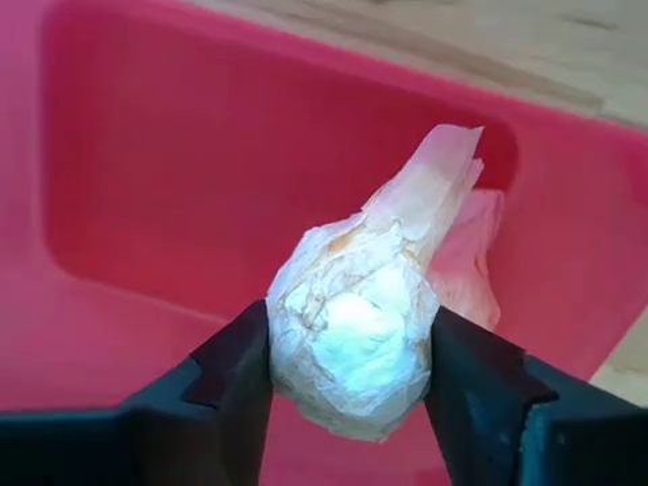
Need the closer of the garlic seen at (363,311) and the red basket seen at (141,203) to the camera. garlic
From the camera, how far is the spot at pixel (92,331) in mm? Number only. 175
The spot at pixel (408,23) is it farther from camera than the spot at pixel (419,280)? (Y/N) Y.
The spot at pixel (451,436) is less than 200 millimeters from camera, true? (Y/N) Y.
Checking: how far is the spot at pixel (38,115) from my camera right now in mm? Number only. 151
